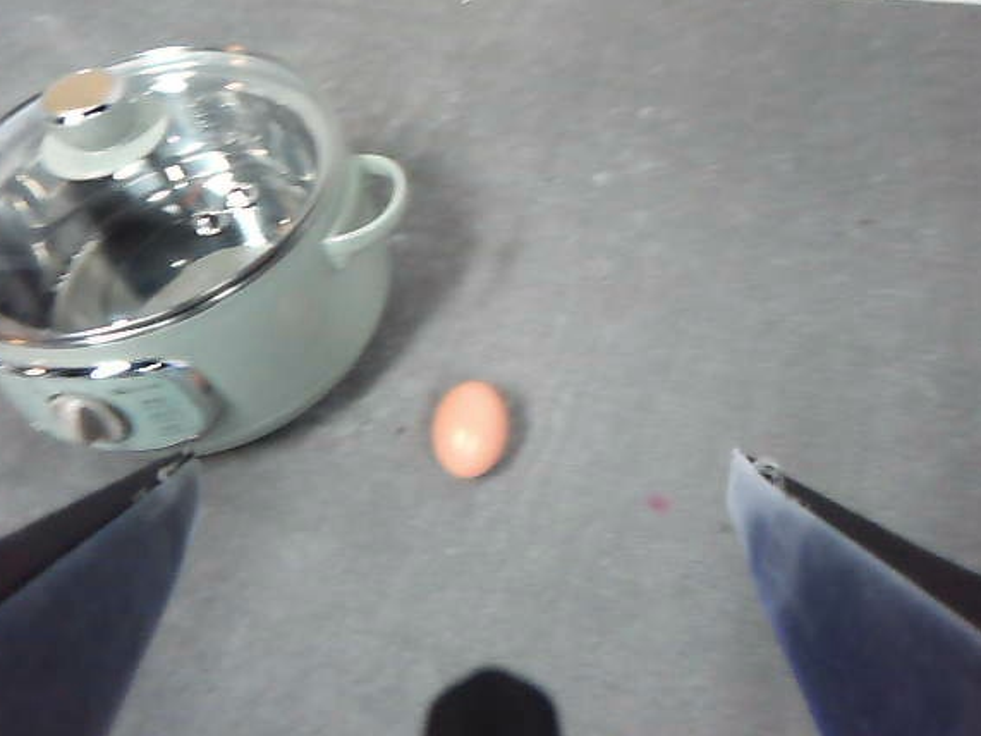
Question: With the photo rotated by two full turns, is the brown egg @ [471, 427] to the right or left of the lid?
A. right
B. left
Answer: A.

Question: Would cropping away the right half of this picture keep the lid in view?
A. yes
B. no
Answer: A.

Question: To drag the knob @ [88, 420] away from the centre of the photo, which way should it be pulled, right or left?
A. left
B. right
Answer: A.

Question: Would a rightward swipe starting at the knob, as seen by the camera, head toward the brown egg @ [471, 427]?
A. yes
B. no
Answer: A.

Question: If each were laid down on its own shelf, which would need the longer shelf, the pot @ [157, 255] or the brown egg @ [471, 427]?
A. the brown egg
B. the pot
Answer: B.

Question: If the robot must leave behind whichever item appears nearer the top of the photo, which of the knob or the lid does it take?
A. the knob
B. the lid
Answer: A.

